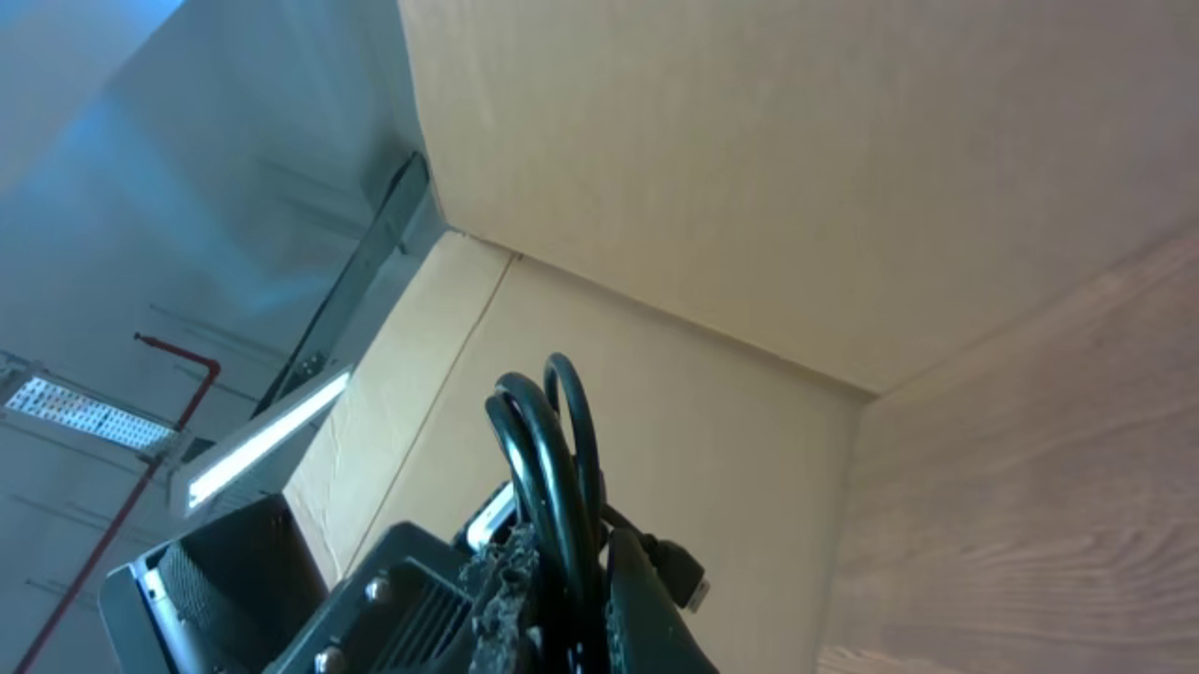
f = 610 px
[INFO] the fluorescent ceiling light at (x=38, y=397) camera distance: 124.7 in.
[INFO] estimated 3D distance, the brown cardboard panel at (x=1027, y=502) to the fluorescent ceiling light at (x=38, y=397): 166.6 in.
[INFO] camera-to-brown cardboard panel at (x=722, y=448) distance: 39.5 in.
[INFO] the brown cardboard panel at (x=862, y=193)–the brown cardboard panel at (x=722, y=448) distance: 20.1 in.
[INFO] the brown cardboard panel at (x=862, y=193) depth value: 24.5 in.
